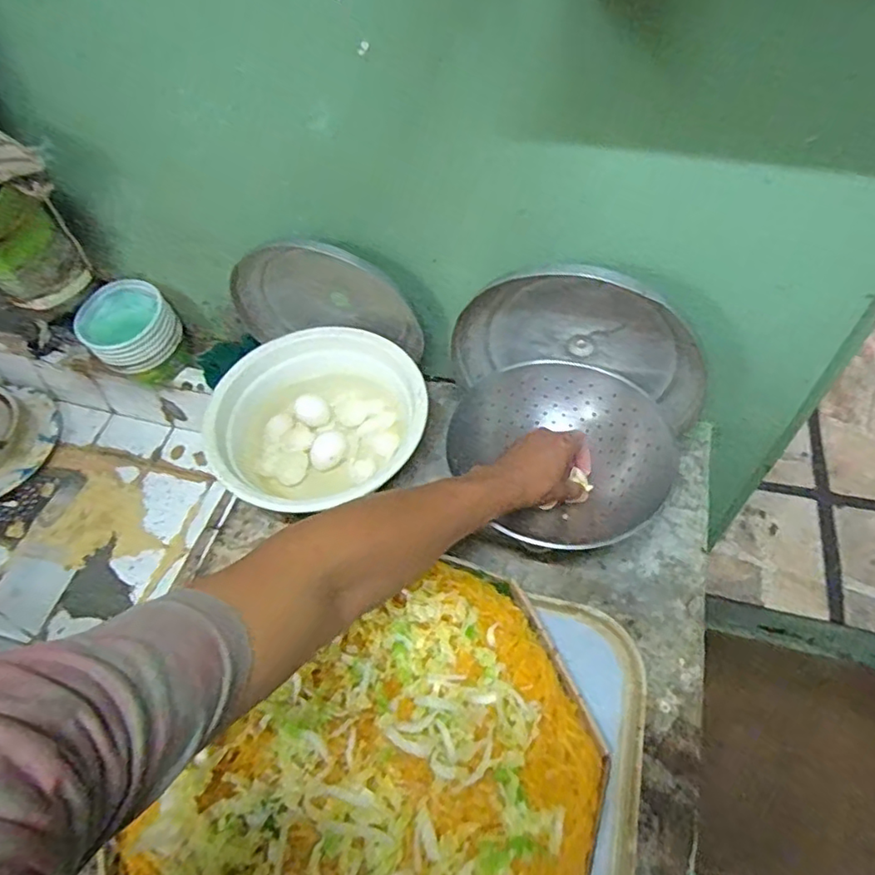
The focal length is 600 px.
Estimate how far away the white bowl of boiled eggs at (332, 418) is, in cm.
73.5
